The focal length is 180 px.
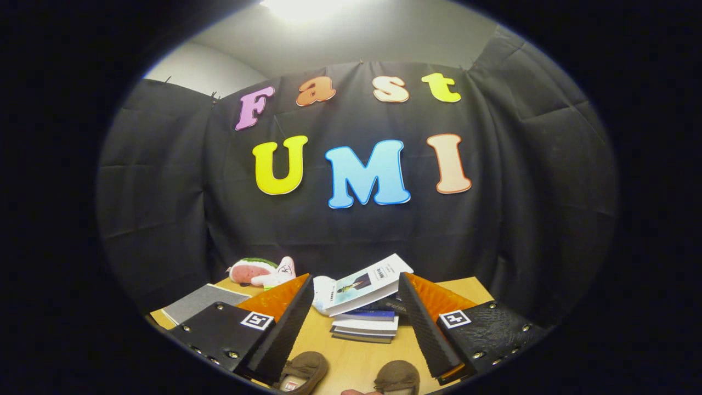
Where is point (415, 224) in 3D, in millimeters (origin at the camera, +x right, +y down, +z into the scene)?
(259, 102, 769)

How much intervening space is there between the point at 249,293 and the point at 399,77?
4.902 feet

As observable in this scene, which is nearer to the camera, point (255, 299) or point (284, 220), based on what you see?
point (255, 299)

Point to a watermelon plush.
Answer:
(252,270)

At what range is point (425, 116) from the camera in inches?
30.07

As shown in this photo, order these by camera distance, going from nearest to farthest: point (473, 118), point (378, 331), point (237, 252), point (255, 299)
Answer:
point (255, 299)
point (378, 331)
point (473, 118)
point (237, 252)

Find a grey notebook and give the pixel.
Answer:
(200, 302)

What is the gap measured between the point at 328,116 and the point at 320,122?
60 mm

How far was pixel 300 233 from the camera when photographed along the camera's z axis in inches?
33.15

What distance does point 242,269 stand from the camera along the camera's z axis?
2.112 feet

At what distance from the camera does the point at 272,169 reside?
0.87 m

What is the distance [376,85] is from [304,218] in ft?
3.03

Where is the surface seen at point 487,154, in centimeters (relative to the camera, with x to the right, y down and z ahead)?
(66.6, -29.4, 70.9)

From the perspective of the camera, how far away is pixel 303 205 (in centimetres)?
84.0

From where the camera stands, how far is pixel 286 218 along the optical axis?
85.2cm

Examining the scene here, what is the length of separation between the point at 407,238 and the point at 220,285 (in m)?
0.96

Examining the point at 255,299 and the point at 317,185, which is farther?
the point at 317,185

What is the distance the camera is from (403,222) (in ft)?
2.55

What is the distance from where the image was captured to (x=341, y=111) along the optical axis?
0.83 meters

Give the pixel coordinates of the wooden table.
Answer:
[356, 351]
